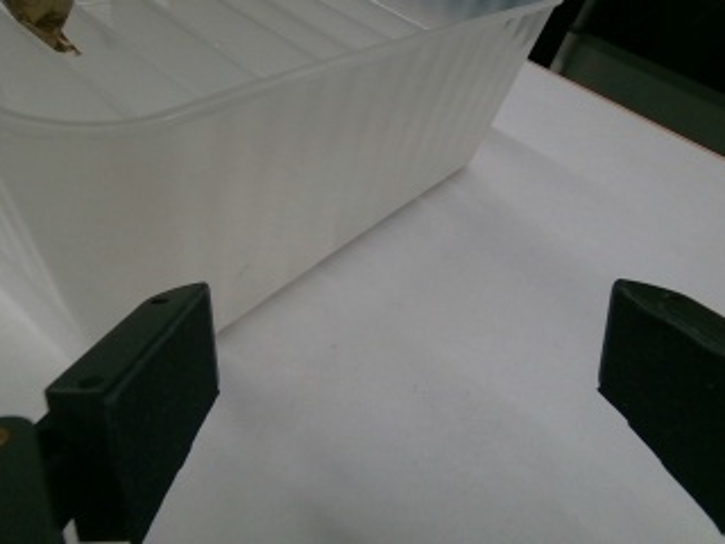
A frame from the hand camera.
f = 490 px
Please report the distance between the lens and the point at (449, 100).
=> Roughly 8.0 inches from the viewpoint.
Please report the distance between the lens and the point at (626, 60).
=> Roughly 59.3 inches from the viewpoint.
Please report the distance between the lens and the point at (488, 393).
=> Roughly 7.5 inches from the viewpoint.
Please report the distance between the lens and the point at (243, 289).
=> Roughly 6.7 inches from the viewpoint.
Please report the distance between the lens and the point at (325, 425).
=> Roughly 6.5 inches from the viewpoint.
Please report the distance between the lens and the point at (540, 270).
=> Roughly 9.7 inches from the viewpoint.
